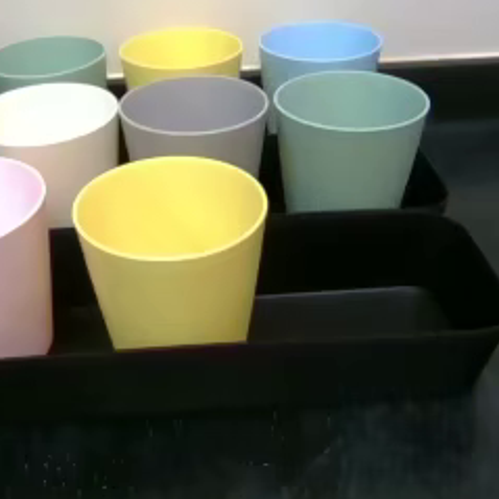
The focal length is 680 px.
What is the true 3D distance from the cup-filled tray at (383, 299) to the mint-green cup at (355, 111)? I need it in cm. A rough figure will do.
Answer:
10 centimeters
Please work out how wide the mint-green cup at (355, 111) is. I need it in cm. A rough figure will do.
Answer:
7 centimeters
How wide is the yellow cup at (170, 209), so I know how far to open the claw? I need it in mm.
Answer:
65 millimeters
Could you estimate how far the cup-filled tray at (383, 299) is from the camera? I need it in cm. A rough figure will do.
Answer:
34 centimeters
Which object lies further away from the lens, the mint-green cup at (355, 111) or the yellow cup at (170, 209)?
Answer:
the mint-green cup
